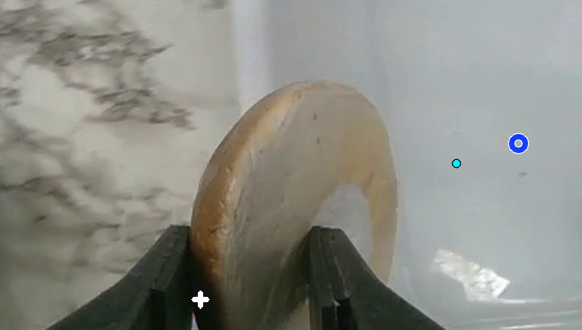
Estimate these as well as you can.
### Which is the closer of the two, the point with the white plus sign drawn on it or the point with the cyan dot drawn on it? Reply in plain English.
Should be the point with the white plus sign drawn on it.

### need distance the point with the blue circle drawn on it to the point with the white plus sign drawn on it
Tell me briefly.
About 29.5 centimetres, straight-line.

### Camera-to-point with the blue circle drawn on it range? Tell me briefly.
37.9 centimetres from the camera.

